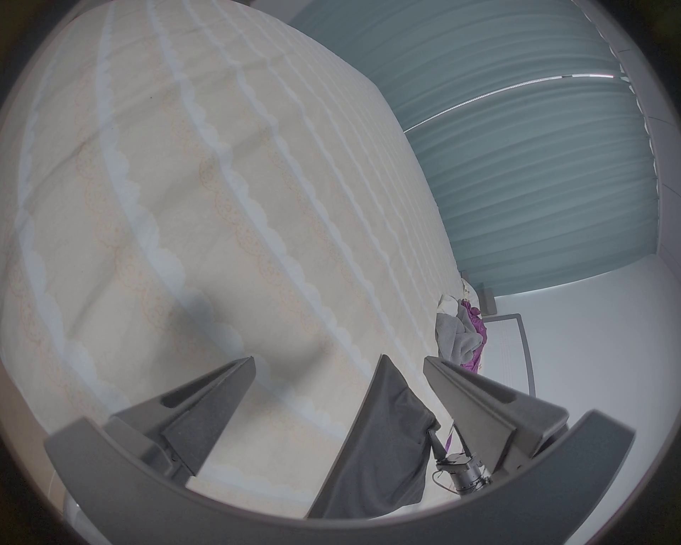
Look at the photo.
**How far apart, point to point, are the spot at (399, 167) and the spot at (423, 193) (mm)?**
About 307 millimeters.

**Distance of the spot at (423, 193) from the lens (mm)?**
It's about 756 millimeters away.

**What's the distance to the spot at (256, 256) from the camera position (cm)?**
Roughly 13.1 centimeters.

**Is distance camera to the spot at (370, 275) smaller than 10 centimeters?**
No.

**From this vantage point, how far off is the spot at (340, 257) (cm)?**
It's about 20.6 centimeters away.

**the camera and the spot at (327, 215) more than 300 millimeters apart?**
No.

